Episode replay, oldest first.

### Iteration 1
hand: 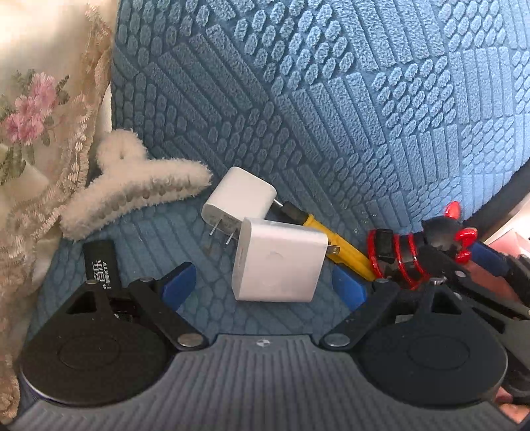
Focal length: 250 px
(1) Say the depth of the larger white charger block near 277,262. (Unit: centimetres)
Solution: It's 12.7 centimetres away.

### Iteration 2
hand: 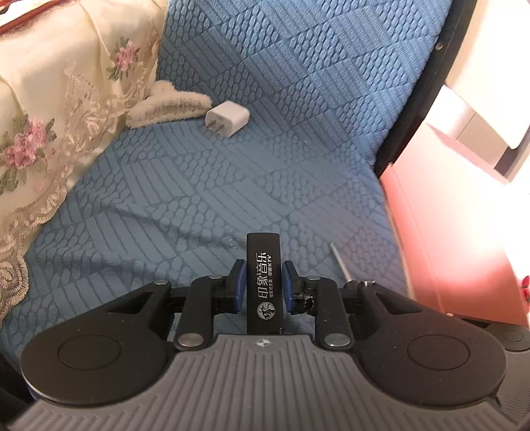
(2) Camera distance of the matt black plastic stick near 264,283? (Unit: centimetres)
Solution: Around 12.8 centimetres.
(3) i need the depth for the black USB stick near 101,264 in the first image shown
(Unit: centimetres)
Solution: Around 13.2 centimetres.
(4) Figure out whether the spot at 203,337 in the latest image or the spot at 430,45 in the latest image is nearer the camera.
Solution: The spot at 203,337 in the latest image, it seems.

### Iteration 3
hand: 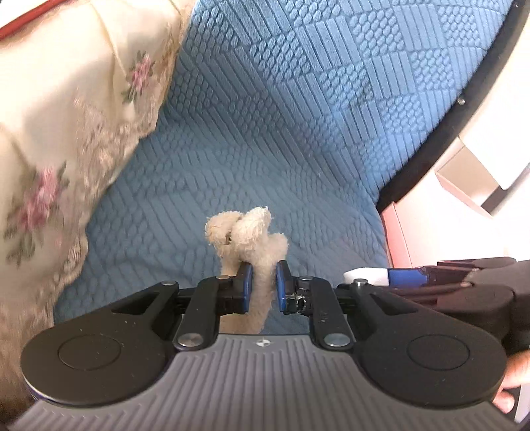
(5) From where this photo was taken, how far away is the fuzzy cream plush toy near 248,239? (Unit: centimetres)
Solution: Somewhere near 12.8 centimetres.
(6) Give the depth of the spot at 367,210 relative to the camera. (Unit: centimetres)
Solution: Looks like 33.5 centimetres.
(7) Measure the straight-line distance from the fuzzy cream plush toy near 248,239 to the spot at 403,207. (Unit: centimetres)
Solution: Somewhere around 32.1 centimetres.
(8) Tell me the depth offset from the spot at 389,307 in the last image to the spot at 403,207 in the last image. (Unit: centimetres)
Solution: It's 27.7 centimetres deeper.

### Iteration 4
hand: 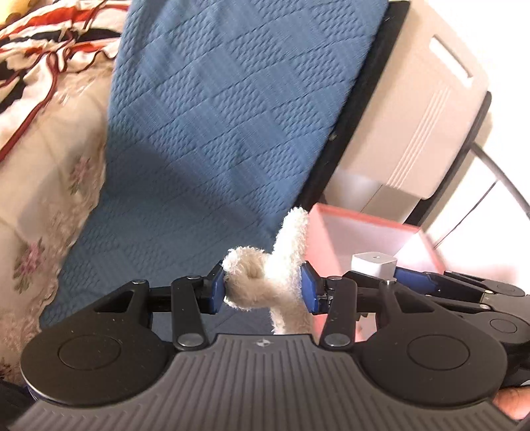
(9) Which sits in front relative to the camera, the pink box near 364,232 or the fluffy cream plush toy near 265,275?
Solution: The closer one is the fluffy cream plush toy.
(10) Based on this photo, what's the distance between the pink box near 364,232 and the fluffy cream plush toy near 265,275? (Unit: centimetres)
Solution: It comes to 41.0 centimetres.
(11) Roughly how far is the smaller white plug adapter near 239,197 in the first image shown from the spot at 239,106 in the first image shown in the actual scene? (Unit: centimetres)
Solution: Roughly 6.8 centimetres.
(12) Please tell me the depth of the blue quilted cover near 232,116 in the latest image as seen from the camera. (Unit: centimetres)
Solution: About 34.9 centimetres.
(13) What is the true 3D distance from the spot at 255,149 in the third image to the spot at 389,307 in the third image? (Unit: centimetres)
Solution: Just about 27.4 centimetres.
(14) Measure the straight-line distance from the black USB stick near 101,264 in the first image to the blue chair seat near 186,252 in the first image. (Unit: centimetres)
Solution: Straight line: 5.9 centimetres.
